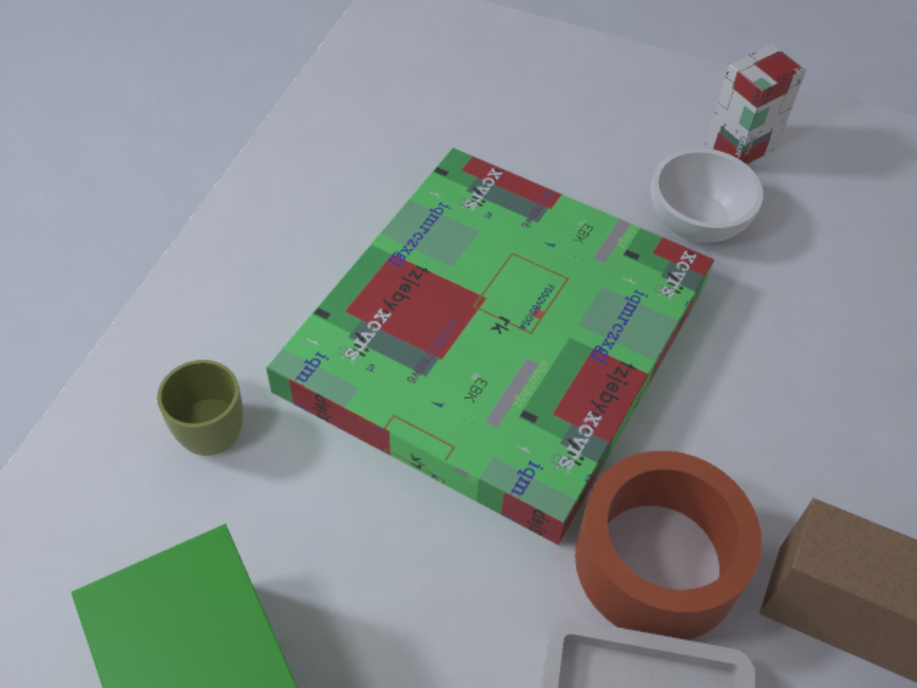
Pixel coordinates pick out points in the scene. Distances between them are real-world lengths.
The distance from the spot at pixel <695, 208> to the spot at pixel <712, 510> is 27.7 centimetres.
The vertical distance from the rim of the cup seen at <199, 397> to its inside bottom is 3.8 centimetres.
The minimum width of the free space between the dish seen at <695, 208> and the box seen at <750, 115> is 2.3 centimetres.
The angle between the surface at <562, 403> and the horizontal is 0 degrees.
